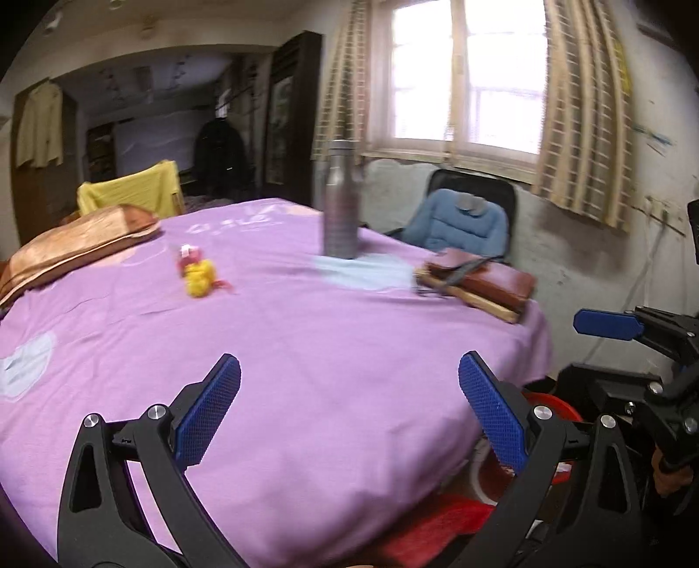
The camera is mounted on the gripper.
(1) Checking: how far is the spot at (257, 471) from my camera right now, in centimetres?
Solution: 14.0 centimetres
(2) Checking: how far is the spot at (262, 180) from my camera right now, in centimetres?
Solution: 218.7 centimetres
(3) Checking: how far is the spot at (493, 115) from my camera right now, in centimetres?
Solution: 92.0 centimetres
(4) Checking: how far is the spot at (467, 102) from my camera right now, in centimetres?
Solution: 96.9 centimetres
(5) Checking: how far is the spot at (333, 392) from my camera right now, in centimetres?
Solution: 21.4 centimetres
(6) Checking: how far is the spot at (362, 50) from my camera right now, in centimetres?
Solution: 112.0 centimetres
